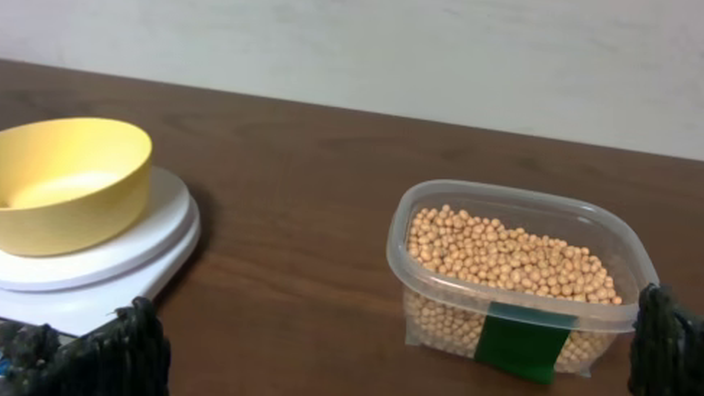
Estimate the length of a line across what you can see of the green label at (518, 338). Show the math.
Actual size: about 4.5 cm
Edge pixels: (482, 328), (560, 351)
Size in the image = sqrt((560 - 482)^2 + (351 - 328)^2) = 81 px
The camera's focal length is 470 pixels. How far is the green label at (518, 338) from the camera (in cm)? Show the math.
Distance = focal length * actual size / size in the image = 470 * 4.5 / 81 = 26.1 cm
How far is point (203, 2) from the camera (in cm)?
58.4
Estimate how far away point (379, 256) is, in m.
0.375
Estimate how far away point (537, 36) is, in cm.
54.3
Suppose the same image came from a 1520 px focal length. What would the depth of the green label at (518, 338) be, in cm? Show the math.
Distance = focal length * actual size / size in the image = 1520 * 4.5 / 81 = 84.4 cm
